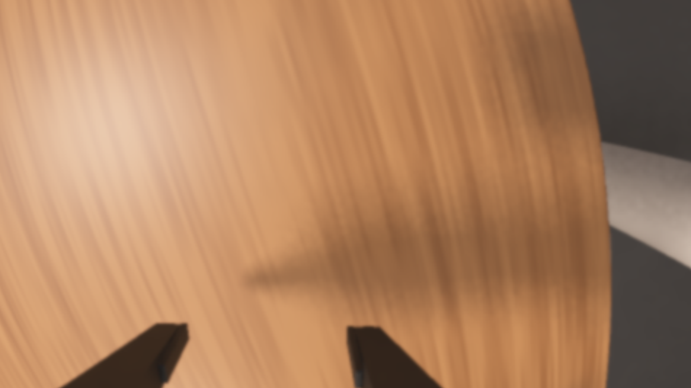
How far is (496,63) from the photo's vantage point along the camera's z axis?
122 mm

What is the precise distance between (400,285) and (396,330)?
17 mm

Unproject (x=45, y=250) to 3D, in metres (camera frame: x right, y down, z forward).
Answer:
(-0.110, 0.022, 0.128)

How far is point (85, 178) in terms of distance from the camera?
12.3 cm

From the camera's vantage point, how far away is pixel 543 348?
0.147 m

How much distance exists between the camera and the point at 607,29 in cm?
76.0

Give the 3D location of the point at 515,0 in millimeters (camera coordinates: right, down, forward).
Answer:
(55, -60, 118)

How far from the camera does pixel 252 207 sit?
128 millimetres

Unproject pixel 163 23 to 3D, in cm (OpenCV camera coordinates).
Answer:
(-5.5, -5.2, 11.4)

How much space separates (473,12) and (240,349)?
136 mm

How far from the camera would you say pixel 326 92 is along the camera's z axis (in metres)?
0.122

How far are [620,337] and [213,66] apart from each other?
1215mm

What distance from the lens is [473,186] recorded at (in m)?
0.131

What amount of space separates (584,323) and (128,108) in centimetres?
18.3

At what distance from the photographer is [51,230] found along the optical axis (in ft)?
0.416

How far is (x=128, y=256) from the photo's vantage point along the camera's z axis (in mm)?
130
